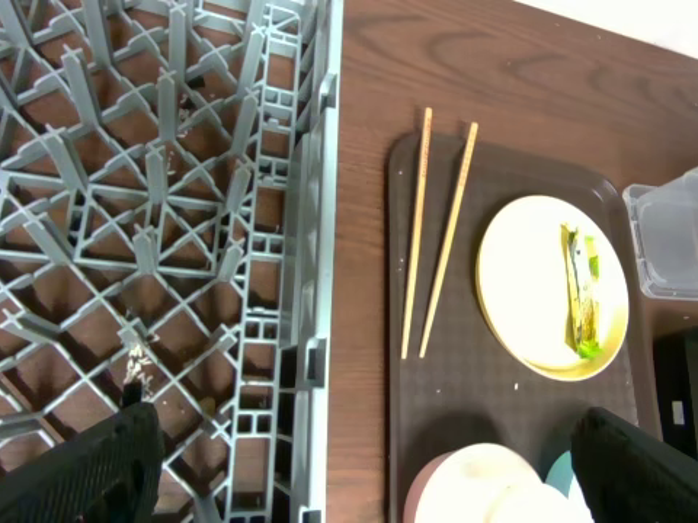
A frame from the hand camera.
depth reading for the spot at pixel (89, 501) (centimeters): 7.4
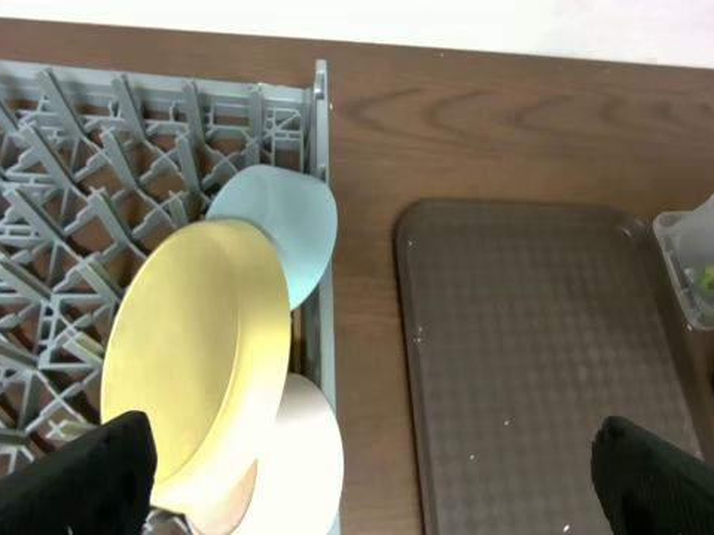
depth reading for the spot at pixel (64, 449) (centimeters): 7.6
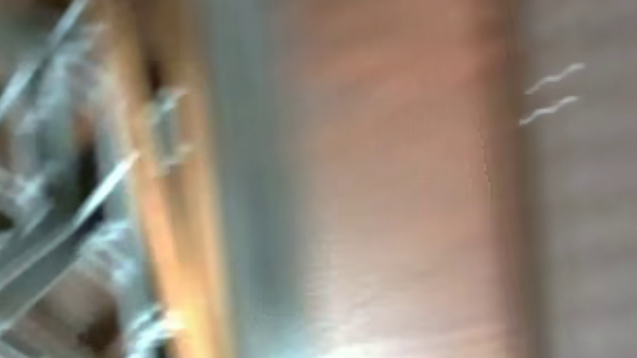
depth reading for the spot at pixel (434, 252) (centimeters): 22.2
